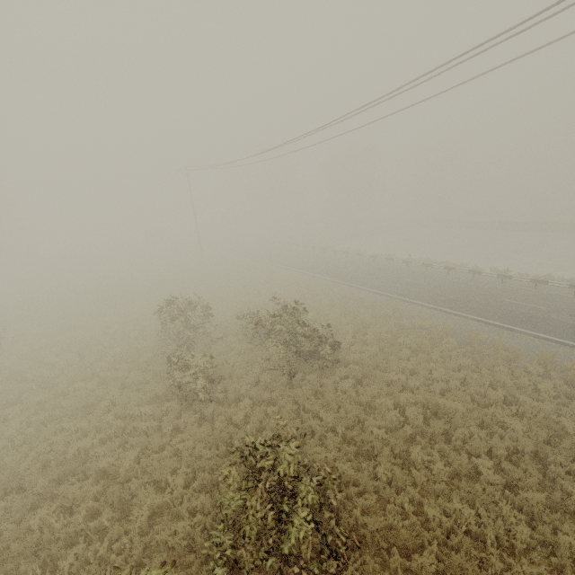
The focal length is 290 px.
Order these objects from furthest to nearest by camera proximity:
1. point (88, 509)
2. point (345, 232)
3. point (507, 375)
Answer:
1. point (345, 232)
2. point (507, 375)
3. point (88, 509)

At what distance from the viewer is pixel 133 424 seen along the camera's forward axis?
1023cm

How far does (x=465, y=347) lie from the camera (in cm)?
1408

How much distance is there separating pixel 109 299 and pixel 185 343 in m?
14.0

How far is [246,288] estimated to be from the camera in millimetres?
26062

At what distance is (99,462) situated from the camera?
357 inches

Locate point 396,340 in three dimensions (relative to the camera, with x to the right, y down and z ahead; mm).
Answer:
(5517, 2656, 14531)

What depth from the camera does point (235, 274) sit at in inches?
1216

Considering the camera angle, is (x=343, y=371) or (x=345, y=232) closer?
(x=343, y=371)

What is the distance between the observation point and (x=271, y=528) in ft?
17.0

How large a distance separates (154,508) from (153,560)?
47.8 inches

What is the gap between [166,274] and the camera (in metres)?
33.5

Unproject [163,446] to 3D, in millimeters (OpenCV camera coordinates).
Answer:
(-4264, 5434, 9852)

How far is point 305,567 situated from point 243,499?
6.95 ft

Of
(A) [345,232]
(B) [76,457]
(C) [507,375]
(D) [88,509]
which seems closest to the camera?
(D) [88,509]

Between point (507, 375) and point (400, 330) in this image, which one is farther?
point (400, 330)

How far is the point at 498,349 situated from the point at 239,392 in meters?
11.9

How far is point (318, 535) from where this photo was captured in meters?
5.21

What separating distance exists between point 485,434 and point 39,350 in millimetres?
22048

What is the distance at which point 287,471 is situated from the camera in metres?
5.79
